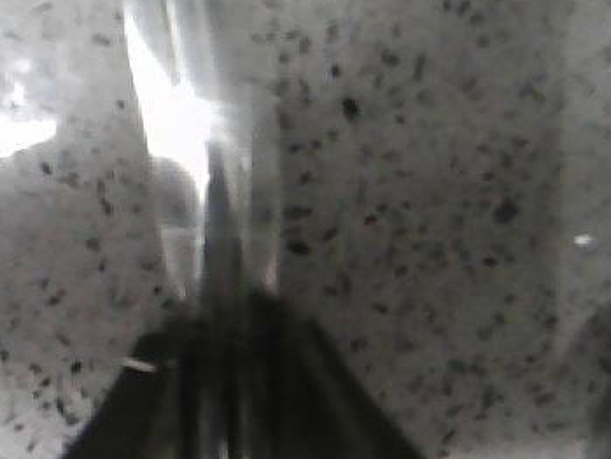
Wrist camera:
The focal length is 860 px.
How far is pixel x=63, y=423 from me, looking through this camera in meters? Roughly 0.125 meters.
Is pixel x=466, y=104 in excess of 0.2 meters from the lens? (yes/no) No.
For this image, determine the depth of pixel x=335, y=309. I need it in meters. Roughly 0.126 meters.
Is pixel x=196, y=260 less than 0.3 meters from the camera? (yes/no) Yes.
